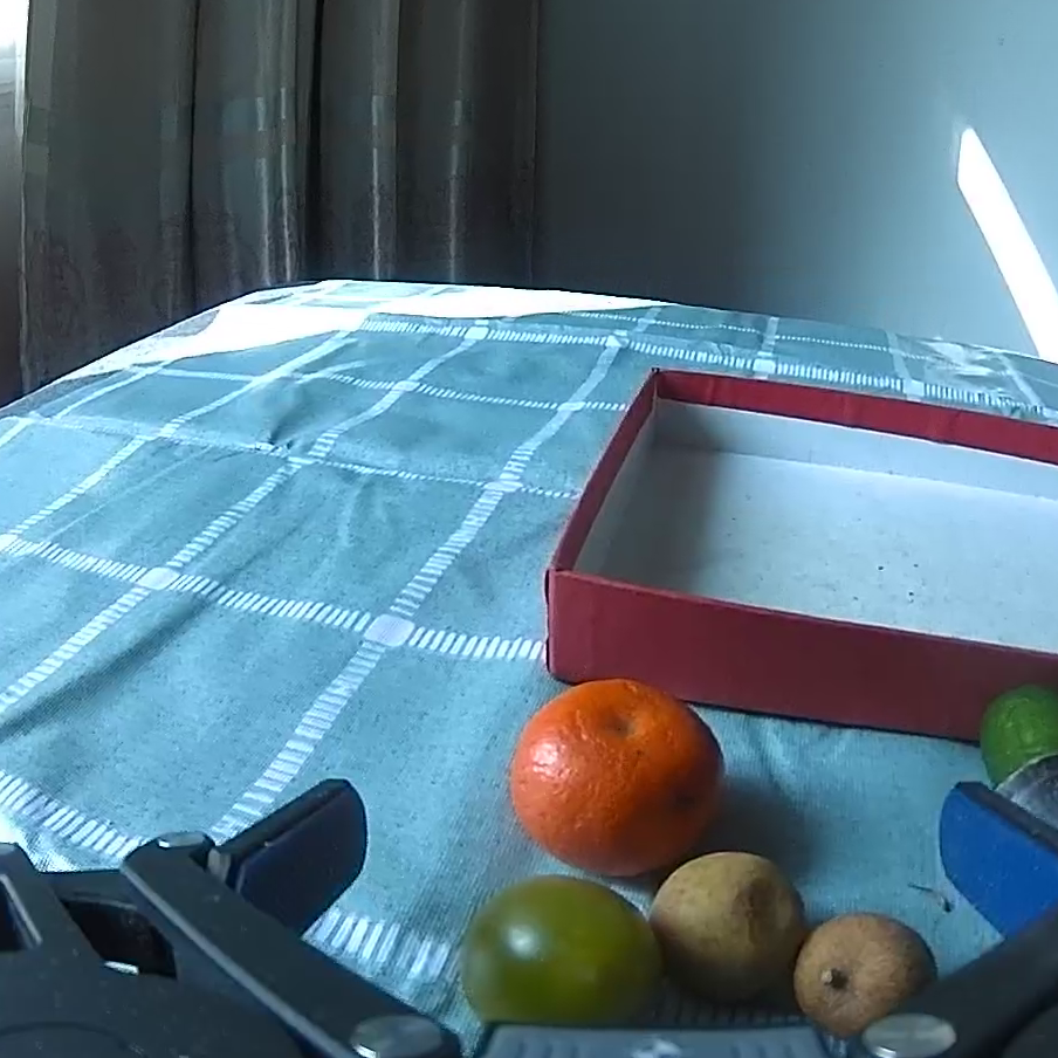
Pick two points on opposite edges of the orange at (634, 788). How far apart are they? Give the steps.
Physical size ≈ 4.3 cm
Opposite edges: (526, 726), (704, 828)
Apparent size = sqrt((704 - 526)^2 + (828 - 726)^2) = 205 px
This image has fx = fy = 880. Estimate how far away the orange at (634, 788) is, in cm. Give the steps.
Distance = focal length * physical size / apparent size = 880 * 4.3 / 205 = 18.5 cm
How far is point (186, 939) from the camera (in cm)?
7.1
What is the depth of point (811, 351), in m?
0.57
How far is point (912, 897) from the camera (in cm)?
18.1
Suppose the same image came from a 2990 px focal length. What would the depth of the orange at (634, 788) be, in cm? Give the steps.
Distance = focal length * physical size / apparent size = 2990 * 4.3 / 205 = 62.7 cm
